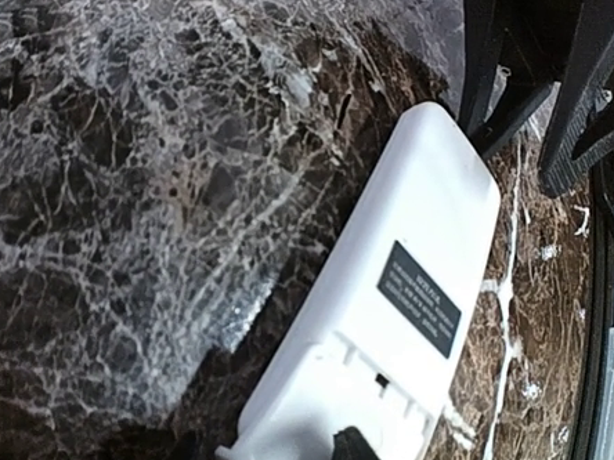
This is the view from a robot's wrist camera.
**Question:** Give me the depth of pixel (327,456).
**Answer:** Roughly 9.9 centimeters.

**Question:** Please tell me the depth of pixel (322,171) as seen from the camera.
**Answer:** The depth is 14.2 centimeters.

**Question:** How far off is pixel (523,159) from whoever took this picture?
**Answer:** Estimated at 25.3 centimeters.

